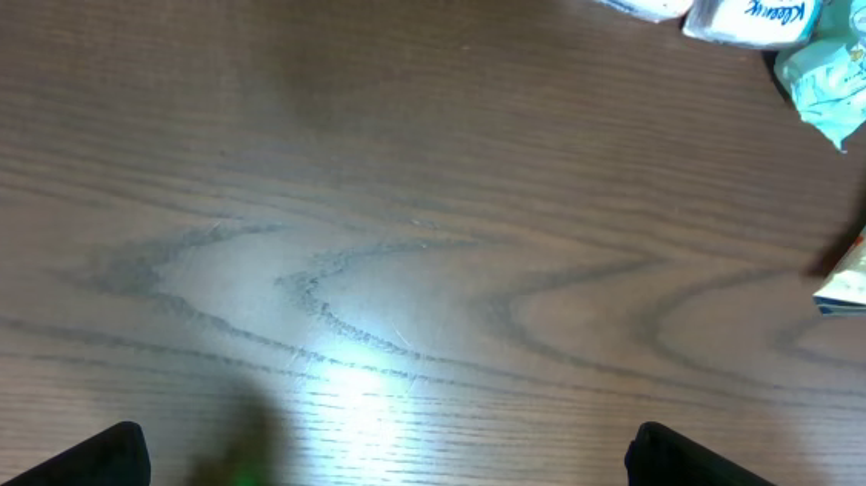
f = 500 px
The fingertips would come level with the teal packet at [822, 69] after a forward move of 7.7 inches.
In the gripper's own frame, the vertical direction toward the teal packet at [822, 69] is up.
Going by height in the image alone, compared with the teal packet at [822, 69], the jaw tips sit lower.
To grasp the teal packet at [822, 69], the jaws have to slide right.
